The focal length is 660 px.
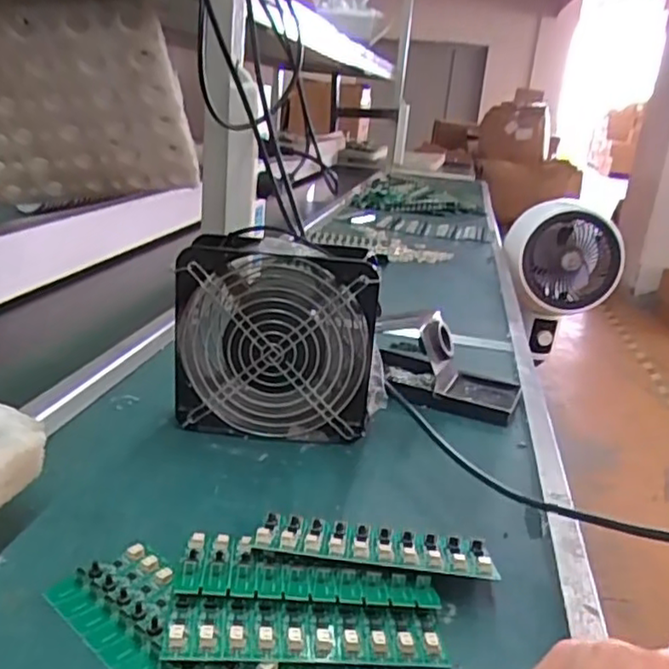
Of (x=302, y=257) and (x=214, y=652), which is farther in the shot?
(x=302, y=257)

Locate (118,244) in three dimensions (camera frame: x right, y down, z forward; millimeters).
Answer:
(-329, -137, 1007)

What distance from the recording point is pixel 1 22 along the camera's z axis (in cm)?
83.4

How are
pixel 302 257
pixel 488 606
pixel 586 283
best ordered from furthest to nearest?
pixel 586 283
pixel 302 257
pixel 488 606

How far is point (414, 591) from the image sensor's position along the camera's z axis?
357 mm

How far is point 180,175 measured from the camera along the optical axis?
112.9 centimetres

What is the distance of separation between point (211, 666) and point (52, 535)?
0.460 feet

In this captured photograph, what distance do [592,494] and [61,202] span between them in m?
1.665

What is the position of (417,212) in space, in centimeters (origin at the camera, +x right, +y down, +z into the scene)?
(21.5, -31.6, 171.1)

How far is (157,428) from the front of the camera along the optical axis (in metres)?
0.523

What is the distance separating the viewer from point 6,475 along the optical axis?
0.358m

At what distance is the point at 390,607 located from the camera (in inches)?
13.69

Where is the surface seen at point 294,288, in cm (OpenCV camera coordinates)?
(-3.0, -3.4, 48.4)

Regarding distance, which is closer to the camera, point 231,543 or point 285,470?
point 231,543

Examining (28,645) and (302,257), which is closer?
(28,645)

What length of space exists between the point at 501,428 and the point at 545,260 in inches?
37.56

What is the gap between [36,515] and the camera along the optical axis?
1.328 ft

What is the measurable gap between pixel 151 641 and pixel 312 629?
0.258 feet

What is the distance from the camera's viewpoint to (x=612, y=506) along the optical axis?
1951 mm

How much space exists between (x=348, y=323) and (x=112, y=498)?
0.664 feet

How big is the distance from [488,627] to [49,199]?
1.032 metres

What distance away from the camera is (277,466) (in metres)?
0.488

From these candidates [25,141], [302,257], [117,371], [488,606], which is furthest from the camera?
[25,141]
